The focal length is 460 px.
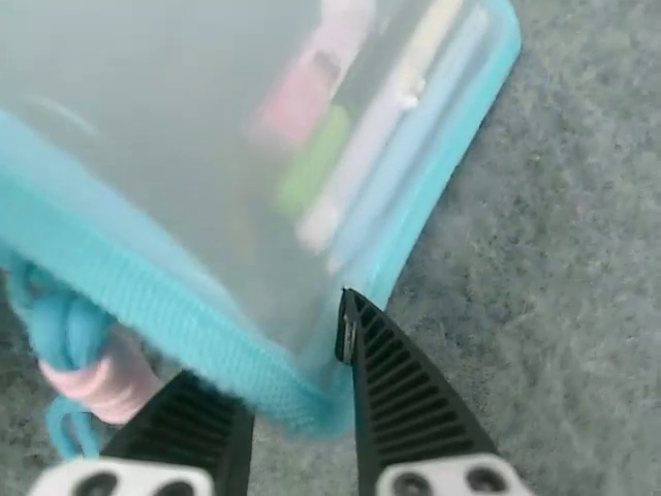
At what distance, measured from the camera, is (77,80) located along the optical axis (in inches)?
5.50

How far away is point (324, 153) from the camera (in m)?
0.168

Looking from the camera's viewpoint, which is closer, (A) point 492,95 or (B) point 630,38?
(A) point 492,95

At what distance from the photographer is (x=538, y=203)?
0.214 metres

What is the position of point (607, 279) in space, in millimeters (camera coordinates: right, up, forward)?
(125, -14, 218)

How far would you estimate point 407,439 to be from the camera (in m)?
0.078

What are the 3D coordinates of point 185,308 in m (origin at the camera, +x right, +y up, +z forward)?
(-0.028, -0.011, 0.086)

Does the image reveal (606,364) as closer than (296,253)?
No

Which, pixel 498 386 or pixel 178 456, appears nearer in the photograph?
pixel 178 456

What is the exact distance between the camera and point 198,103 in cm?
15.5

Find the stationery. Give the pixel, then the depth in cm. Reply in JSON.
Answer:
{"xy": [347, 156], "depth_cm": 16.9}

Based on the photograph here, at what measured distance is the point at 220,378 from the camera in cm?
8.7

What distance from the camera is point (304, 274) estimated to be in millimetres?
161

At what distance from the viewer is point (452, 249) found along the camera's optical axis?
8.01 inches

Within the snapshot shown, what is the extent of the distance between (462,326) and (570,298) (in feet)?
0.179

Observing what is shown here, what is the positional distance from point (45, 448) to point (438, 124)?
187mm

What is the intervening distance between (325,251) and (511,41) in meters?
0.131

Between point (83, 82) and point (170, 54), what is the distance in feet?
0.092
